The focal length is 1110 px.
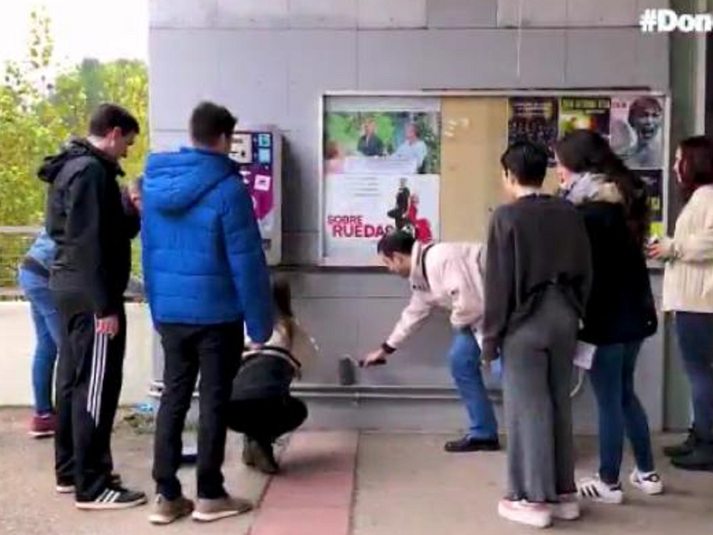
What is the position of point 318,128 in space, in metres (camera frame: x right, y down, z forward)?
(-0.21, -0.76, 6.10)

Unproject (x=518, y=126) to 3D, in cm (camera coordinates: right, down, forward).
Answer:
(88, -77, 607)

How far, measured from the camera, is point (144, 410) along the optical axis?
22.0 ft

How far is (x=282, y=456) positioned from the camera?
229 inches

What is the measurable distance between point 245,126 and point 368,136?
0.68m

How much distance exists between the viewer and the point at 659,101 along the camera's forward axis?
601 cm

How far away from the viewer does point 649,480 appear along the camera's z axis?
17.0 ft

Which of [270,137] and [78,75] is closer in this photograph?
[270,137]

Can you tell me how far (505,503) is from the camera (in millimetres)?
4824

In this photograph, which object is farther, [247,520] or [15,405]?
[15,405]

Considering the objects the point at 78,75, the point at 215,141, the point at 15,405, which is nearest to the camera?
the point at 215,141

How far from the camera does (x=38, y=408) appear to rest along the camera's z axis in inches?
245

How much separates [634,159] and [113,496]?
326 centimetres

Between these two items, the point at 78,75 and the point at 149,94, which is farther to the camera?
the point at 78,75

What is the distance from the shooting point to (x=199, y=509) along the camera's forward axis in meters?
4.79

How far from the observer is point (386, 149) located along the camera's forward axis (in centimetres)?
611

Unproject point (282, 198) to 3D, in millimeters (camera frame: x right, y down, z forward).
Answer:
(-410, -379, 6115)

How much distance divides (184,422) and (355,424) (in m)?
1.35

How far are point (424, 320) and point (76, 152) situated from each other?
6.58 feet

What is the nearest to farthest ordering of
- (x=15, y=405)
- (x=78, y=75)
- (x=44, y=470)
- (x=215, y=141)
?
(x=215, y=141) → (x=44, y=470) → (x=15, y=405) → (x=78, y=75)

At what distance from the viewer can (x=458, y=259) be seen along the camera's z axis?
5.66 meters

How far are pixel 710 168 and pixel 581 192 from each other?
3.15ft

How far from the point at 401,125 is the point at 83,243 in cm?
205
